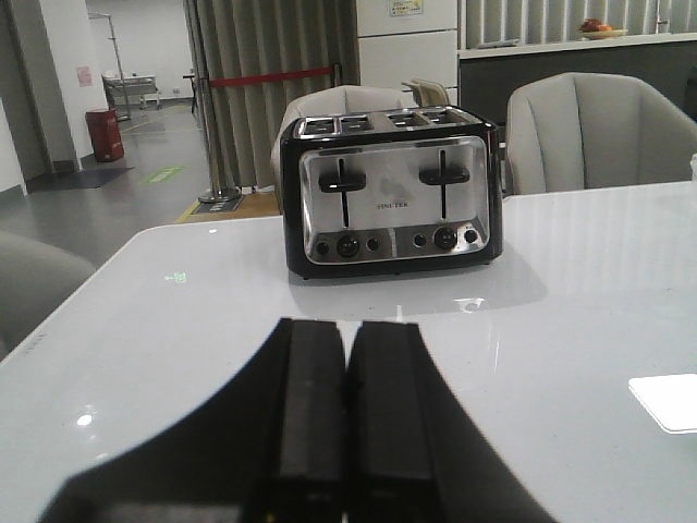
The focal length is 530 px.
Query: How far off is point column 154, row 461 from point column 174, row 351 (mm)? Reply in plain English.
Result: I'd say 496mm.
Query: Taking depth into account, what's the distance between point column 584, row 309 and point column 541, row 161 (mm)? Reply in plain English.
Result: I'd say 862mm.
Query: is point column 611, row 258 closer than 500mm to the camera
Write 1 for yes and 0 for no.
Result: 0
Query: I want to know how far point column 174, row 351 is from the camera. I need it in mm. Reply in plain English.
Result: Somewhere near 530mm.
Query: How far does point column 154, row 461 lie from the point of view of this shot (mm)? Reply in plain English.
Result: 65mm.
